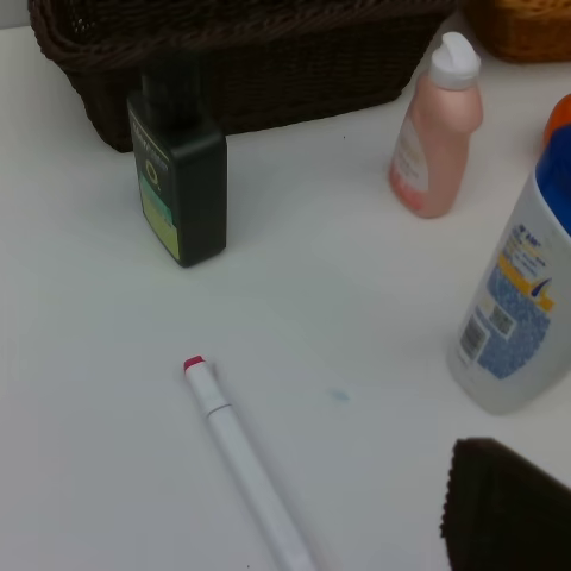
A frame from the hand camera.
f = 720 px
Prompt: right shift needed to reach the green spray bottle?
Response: No.

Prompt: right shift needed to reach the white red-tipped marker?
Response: Yes.

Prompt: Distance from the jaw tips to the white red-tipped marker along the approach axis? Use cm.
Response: 22.5 cm.

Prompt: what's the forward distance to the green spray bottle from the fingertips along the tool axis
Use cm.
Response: 30.0 cm or so.

